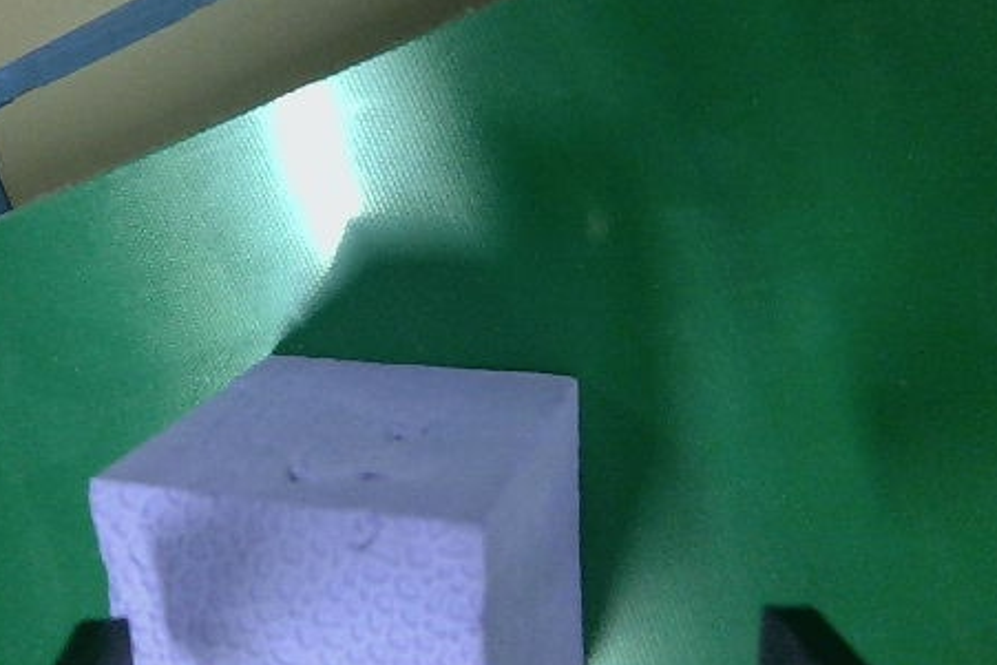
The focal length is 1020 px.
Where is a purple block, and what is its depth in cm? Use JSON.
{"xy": [341, 553], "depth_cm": 14.1}
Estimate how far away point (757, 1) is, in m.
0.151
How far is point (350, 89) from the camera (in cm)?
17.6
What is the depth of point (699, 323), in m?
0.165
